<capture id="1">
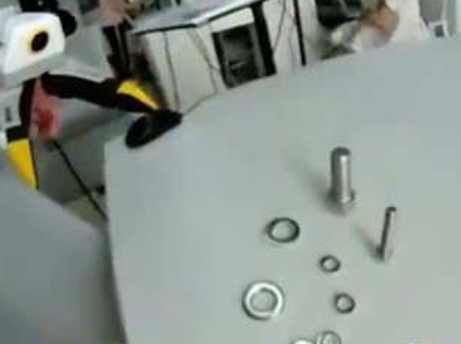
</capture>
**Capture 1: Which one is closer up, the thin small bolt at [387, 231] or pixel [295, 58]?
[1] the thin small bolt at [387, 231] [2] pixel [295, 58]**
1

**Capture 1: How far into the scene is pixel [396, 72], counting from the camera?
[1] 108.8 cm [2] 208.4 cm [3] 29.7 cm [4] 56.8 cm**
4

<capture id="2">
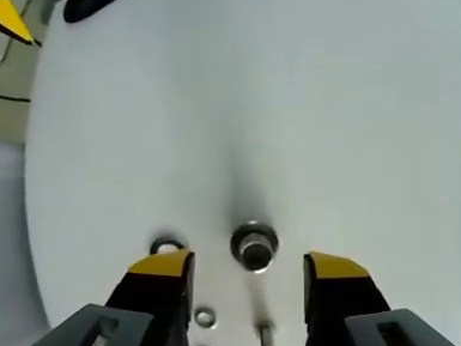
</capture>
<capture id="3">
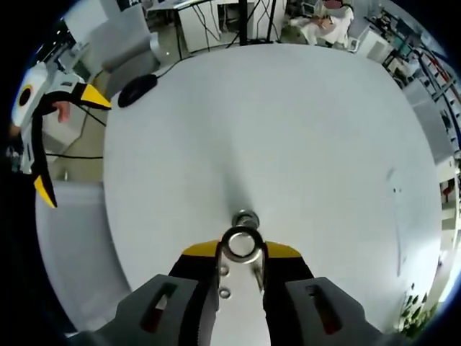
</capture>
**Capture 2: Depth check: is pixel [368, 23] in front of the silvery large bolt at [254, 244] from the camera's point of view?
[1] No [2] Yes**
1

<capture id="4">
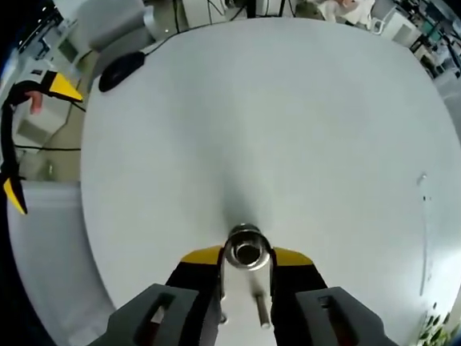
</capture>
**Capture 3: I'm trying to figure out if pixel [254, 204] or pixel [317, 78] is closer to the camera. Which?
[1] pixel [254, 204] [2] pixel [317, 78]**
1

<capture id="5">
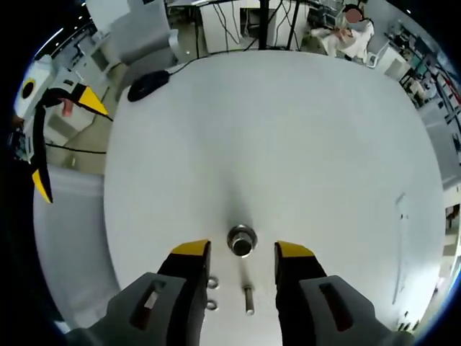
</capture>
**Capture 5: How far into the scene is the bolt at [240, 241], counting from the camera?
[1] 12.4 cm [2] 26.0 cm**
1

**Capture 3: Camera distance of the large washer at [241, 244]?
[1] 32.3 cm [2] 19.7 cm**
2

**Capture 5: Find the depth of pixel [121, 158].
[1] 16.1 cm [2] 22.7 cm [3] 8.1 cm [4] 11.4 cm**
2

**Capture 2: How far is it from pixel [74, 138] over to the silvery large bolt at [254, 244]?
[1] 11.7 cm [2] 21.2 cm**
2

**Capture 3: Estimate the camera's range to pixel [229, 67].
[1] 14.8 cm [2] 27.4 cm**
2

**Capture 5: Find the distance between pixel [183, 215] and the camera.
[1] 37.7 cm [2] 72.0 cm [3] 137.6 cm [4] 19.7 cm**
4

